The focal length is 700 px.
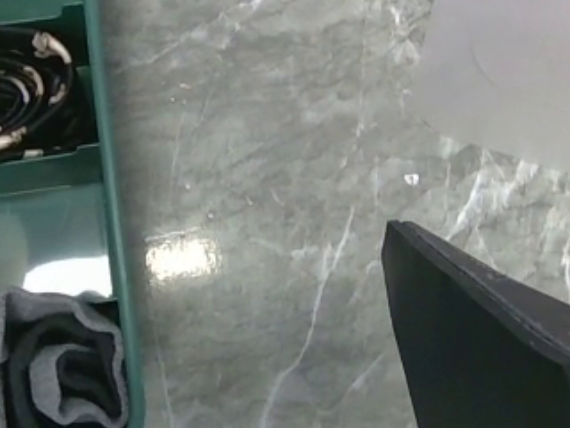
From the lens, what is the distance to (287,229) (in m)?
0.351

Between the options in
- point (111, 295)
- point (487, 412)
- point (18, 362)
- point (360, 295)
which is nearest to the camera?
point (487, 412)

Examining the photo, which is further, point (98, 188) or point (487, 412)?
point (98, 188)

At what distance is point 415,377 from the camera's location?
133 mm

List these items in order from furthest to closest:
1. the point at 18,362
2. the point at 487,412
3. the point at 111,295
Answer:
1. the point at 111,295
2. the point at 18,362
3. the point at 487,412

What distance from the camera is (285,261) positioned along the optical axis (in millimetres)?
349

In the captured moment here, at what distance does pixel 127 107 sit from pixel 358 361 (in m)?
0.169

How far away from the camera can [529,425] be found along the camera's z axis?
8.8cm

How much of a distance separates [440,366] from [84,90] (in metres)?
0.215

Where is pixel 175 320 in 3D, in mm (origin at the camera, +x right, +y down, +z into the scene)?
(-53, 51, 338)

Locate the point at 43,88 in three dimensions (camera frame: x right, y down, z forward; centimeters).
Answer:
(-10.3, -5.3, 28.6)

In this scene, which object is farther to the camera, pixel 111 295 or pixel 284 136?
pixel 284 136

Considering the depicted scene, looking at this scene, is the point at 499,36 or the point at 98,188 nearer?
the point at 499,36

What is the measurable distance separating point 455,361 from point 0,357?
0.186m

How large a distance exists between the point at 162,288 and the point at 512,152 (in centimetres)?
18.8

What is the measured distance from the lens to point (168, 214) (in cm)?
34.3

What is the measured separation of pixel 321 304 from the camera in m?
0.349

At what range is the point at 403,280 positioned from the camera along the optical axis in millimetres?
139

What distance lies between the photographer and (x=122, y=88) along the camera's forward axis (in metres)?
0.347

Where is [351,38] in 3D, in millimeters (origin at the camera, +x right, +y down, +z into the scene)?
(35, -93, 367)

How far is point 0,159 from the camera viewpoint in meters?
0.268

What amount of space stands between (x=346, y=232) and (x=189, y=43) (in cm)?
12.5

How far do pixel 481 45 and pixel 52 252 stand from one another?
21.4cm
